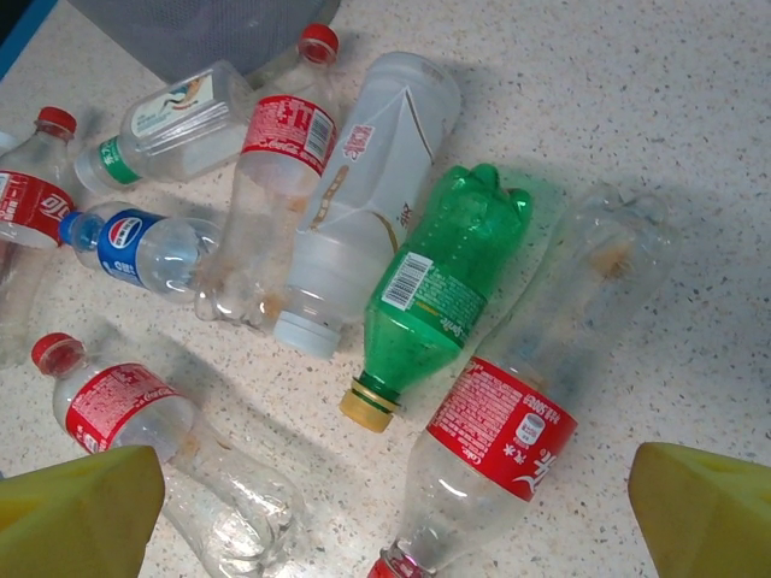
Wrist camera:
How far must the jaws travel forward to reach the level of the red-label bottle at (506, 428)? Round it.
The remaining forward travel before the fingers are even with the red-label bottle at (506, 428) is 4 inches.
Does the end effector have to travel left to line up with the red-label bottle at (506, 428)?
no
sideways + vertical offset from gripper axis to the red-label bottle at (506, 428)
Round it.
In gripper coordinates, pointing the fingers straight at the red-label bottle at (506, 428) calls for a shift of 2 inches right and 3 inches down.
